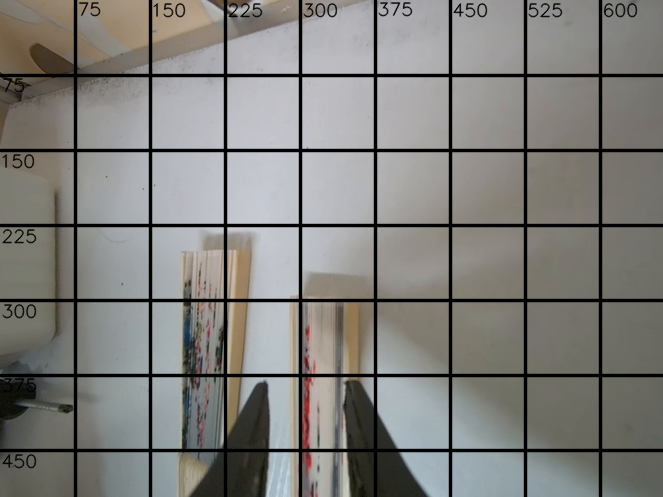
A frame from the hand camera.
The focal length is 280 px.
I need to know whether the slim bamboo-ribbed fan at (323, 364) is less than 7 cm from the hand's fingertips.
Yes
